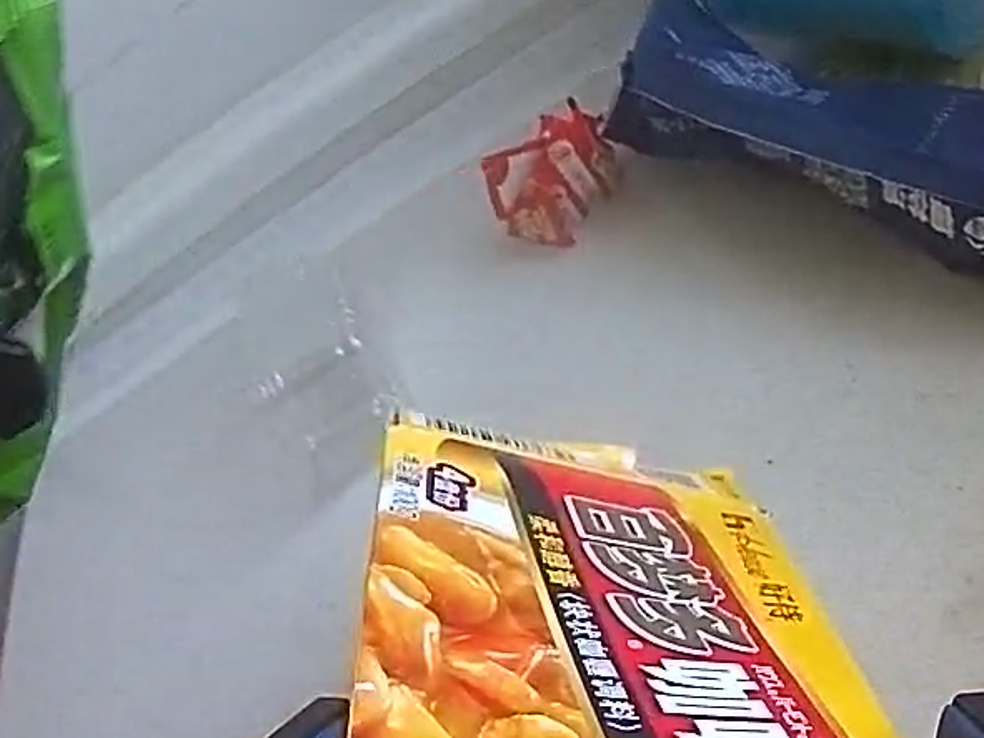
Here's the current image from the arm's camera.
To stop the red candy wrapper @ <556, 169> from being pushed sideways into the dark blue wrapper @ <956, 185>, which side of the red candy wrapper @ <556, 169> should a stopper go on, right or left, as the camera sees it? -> Right
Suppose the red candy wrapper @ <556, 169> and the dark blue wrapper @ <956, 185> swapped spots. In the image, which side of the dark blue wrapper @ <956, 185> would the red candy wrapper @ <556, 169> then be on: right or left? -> Right
